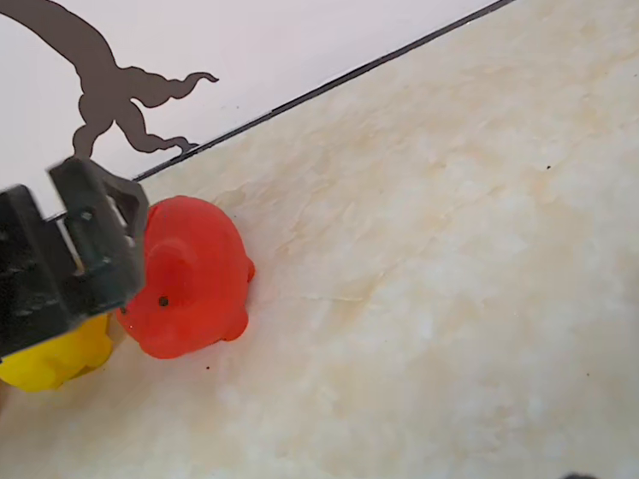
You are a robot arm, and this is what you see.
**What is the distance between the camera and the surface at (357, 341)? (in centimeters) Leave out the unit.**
43.0

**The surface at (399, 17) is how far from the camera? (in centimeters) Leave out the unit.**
64.2

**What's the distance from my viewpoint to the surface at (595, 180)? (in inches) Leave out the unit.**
17.0

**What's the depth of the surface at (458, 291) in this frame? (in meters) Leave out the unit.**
0.423

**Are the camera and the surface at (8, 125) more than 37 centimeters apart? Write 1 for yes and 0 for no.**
1

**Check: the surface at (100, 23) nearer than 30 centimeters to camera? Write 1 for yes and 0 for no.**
0

